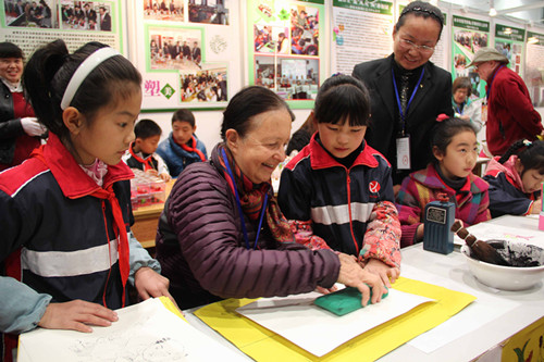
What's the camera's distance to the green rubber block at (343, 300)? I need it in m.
1.232 metres
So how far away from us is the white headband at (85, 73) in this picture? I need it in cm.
119.9 centimetres
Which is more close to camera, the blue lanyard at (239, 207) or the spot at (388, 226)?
The blue lanyard at (239, 207)
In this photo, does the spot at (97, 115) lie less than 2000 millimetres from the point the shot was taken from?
Yes
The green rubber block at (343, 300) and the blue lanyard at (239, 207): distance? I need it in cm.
33.2 centimetres
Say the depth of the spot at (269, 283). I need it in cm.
121.2 centimetres
